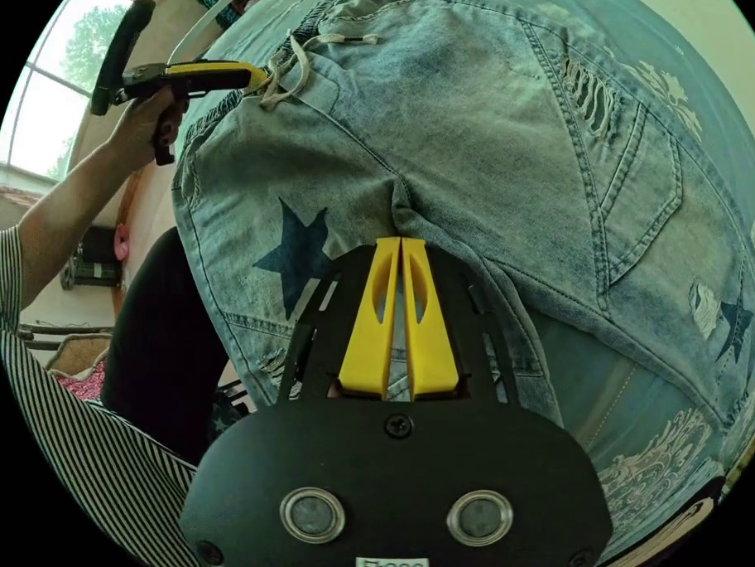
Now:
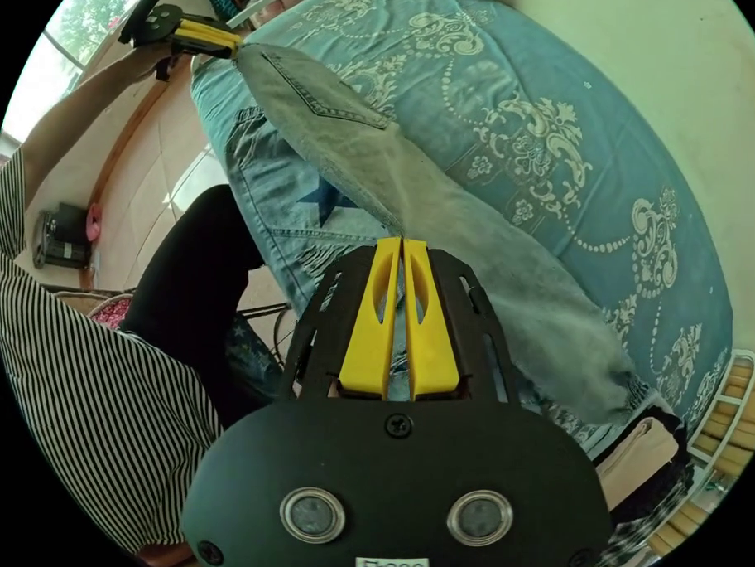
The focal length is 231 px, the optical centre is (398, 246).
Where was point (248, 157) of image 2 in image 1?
[197, 192]
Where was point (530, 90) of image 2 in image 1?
[623, 48]
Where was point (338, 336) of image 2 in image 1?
on the gripper
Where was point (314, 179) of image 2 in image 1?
[276, 223]
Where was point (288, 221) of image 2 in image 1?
[243, 299]
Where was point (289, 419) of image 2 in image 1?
on the gripper
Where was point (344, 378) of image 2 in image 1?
on the gripper
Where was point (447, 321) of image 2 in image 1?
on the gripper
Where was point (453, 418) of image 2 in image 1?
on the gripper
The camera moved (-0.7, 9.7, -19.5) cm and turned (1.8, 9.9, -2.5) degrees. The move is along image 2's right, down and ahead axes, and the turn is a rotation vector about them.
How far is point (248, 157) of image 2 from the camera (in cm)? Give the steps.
In image 1: (197, 192)
Lens distortion: too large to triangulate
Estimated depth ≈ 38.2 cm
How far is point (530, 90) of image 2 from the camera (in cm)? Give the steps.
In image 1: (623, 48)
Lens distortion: too large to triangulate
Estimated depth ≈ 39.4 cm
